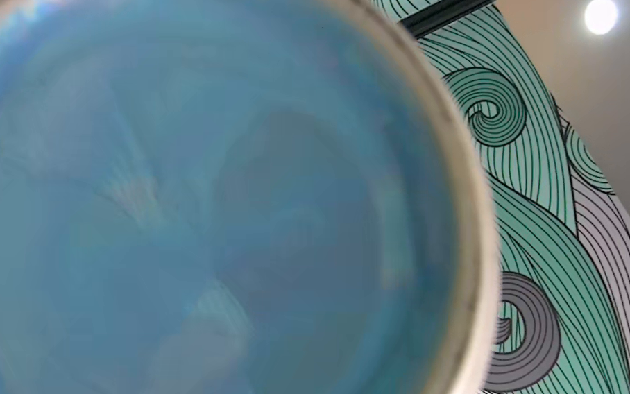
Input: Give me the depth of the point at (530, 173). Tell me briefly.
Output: Looks like 85.3 cm.
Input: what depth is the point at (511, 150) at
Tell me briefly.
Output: It's 86.4 cm away.
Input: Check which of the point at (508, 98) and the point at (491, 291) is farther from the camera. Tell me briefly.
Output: The point at (508, 98) lies farther out.
